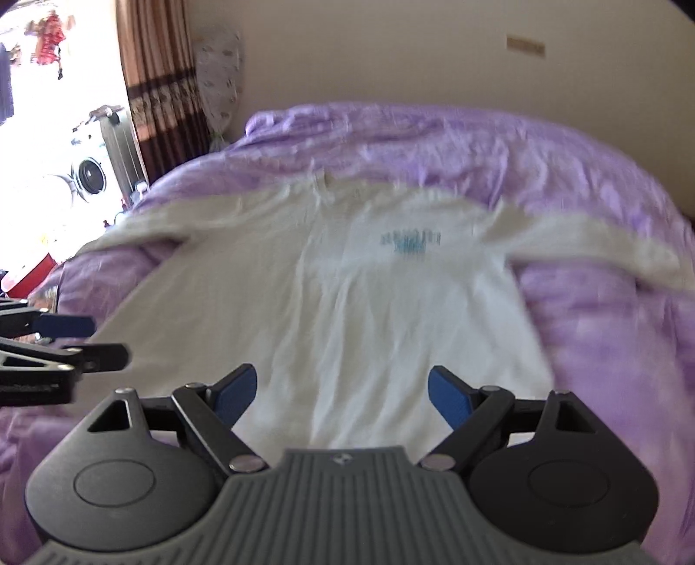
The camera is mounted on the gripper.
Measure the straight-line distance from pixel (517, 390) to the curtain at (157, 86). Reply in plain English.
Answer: approx 1992 mm
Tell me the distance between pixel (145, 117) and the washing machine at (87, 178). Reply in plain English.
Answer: Somewhere around 904 mm.
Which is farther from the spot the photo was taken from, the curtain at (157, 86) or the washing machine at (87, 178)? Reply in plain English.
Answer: I'd go with the washing machine.
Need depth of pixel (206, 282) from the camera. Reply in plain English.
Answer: The camera is 435 mm from pixel (206, 282).
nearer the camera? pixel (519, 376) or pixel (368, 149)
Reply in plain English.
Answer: Pixel (519, 376) is closer.
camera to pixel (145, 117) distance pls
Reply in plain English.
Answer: Looks like 1336 mm.
